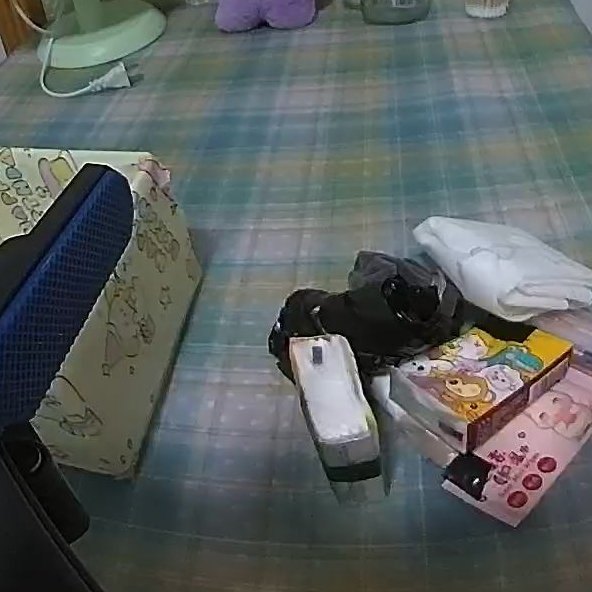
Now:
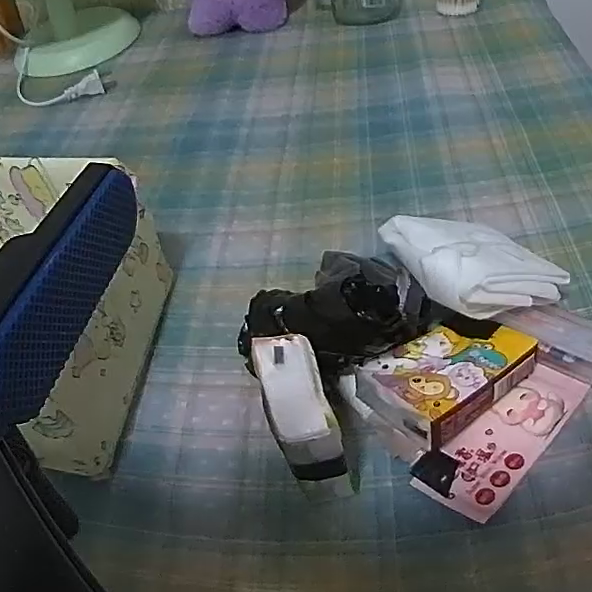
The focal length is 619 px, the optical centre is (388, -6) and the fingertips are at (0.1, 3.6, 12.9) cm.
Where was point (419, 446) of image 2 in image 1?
[452, 448]
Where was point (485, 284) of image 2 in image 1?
[522, 287]
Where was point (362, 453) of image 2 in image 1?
[393, 455]
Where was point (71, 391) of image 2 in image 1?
[100, 389]
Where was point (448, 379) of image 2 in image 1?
[485, 381]
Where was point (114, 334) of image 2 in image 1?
[143, 331]
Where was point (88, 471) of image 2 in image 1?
[113, 470]
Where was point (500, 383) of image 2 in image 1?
[535, 386]
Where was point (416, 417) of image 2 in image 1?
[452, 419]
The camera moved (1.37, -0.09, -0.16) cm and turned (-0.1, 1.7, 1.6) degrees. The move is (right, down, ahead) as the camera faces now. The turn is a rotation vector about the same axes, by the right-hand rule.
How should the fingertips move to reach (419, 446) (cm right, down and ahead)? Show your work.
Match in image 1: (452, 448)
Lens distortion: too large to triangulate
Estimated depth: about 22.1 cm
Right of the camera: about 1.4 cm
Down from the camera: about 20.1 cm
From the fingertips = (right, down, depth) - fingertips = (1.4, 20.1, 22.1) - (0.1, 3.6, 12.9) = (1.3, 16.5, 9.2) cm
Is that point where the fingertips would close? no
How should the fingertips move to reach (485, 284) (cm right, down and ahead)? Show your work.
Match in image 1: (522, 287)
Lens distortion: too large to triangulate
Estimated depth: about 26.2 cm
Right of the camera: about 4.5 cm
Down from the camera: about 13.5 cm
From the fingertips = (right, down, depth) - fingertips = (4.5, 13.5, 26.2) - (0.1, 3.6, 12.9) = (4.4, 9.9, 13.3) cm
Is that point where the fingertips would close? no
